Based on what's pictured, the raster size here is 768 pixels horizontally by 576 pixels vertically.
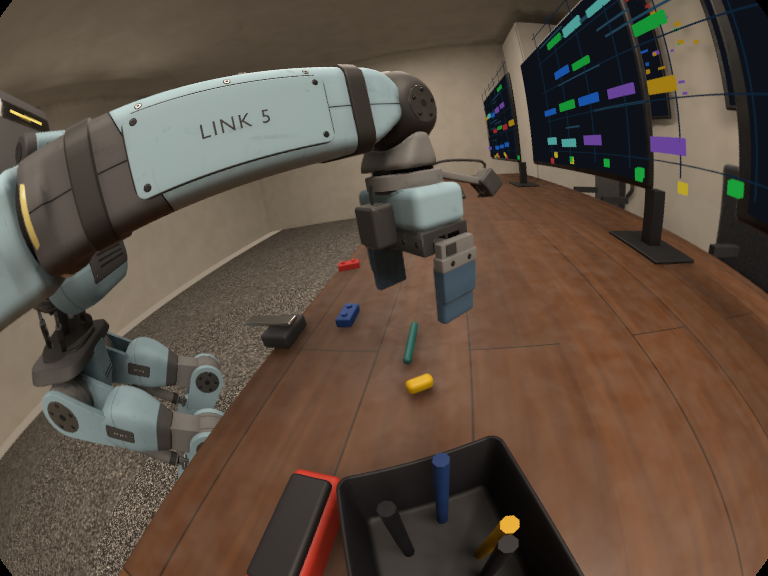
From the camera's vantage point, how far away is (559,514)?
15.8cm

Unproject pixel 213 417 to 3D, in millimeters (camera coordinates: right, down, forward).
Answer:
(-480, 364, 639)

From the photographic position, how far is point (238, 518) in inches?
7.66

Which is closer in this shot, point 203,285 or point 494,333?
point 494,333

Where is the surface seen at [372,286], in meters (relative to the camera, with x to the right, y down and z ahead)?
(-0.027, -0.003, 0.654)

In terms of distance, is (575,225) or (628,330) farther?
(575,225)

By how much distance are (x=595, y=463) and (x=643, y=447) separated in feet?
0.217

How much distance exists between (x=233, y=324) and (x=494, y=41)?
5823mm

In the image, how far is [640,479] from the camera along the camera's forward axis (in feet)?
0.484

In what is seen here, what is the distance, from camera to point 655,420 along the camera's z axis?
19.3 centimetres

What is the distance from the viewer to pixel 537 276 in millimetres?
562

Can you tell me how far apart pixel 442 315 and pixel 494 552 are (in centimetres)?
18.4

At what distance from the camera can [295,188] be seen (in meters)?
5.534

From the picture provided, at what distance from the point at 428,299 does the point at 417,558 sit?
1.478 ft

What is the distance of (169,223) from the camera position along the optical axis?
339.5 centimetres

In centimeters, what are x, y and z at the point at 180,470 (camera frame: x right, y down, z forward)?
(-62.6, 56.1, 58.3)

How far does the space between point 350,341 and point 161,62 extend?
4.236 m

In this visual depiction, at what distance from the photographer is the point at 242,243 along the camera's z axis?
5.134 meters

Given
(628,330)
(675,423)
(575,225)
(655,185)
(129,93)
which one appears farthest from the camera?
(129,93)

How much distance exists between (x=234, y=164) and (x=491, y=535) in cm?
23.7

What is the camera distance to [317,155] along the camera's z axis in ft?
0.508

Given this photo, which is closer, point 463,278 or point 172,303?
point 463,278

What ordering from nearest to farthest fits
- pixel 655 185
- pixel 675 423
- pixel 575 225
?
1. pixel 675 423
2. pixel 575 225
3. pixel 655 185
